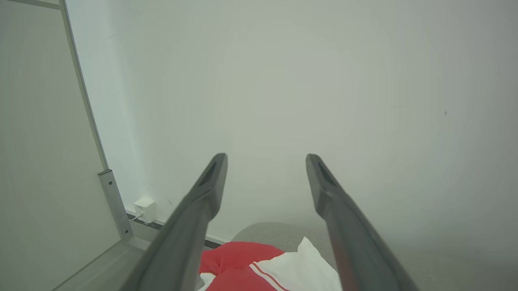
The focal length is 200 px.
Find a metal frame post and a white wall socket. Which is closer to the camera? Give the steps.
Metal frame post: at (115, 204), depth ≈ 70.6 cm
White wall socket: at (145, 210), depth ≈ 83.4 cm
Depths: 70.6 < 83.4
Closer to the camera: metal frame post
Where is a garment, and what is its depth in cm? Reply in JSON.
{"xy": [259, 268], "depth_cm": 31.2}
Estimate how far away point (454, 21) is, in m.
0.35
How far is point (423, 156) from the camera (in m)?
0.43
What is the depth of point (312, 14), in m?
0.44
